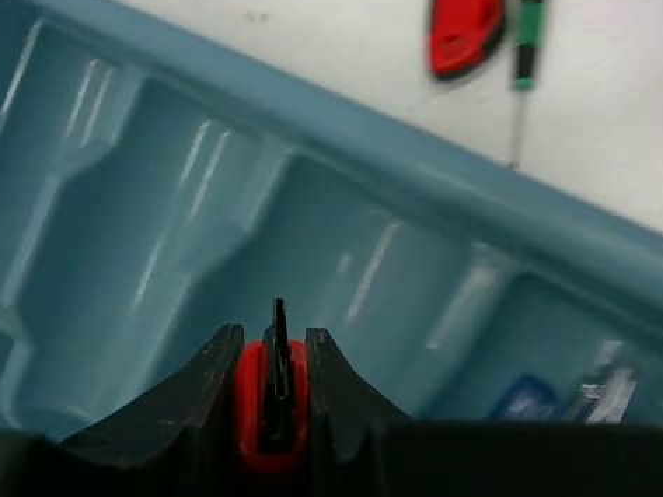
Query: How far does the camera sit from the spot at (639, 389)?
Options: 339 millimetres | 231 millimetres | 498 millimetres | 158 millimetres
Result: 231 millimetres
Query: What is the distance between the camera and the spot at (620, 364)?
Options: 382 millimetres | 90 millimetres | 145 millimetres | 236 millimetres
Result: 236 millimetres
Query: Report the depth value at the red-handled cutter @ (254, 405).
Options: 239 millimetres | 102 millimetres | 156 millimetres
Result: 102 millimetres
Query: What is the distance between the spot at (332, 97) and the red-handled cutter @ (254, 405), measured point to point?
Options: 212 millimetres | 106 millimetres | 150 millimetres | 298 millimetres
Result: 150 millimetres
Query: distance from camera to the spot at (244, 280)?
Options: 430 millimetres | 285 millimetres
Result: 285 millimetres
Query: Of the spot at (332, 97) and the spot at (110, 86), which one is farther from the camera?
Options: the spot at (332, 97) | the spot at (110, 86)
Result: the spot at (110, 86)
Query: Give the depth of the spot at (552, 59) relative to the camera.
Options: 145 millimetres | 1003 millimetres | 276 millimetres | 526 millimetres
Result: 276 millimetres
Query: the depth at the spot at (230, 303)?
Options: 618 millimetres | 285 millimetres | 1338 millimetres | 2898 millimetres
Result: 285 millimetres
